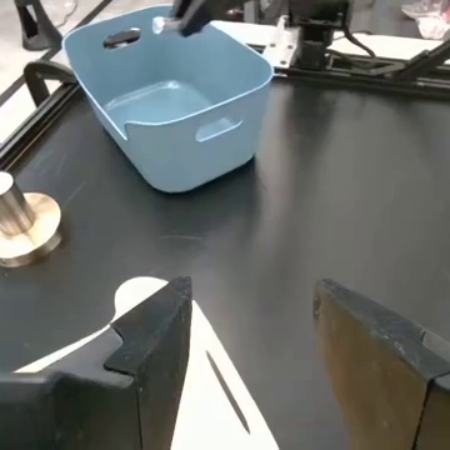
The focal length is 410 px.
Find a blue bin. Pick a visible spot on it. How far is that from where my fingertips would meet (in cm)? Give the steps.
Where the fingertips would meet: pixel (253, 300), depth ≈ 11.0 cm
Blue bin: pixel (175, 86), depth ≈ 69.0 cm
Forward = object depth - fingertip depth = 69.0 - 11.0 = 58.0 cm
Right of the fingertips ≈ -7.9 cm
Down from the fingertips ≈ -26.3 cm
Distance = √(forward² + right² + down²) = √(58.0² + (-7.9)² + (-26.3)²) = 64.2 cm
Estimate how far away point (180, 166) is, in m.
0.484
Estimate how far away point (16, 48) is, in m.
3.000
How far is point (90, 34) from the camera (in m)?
0.593
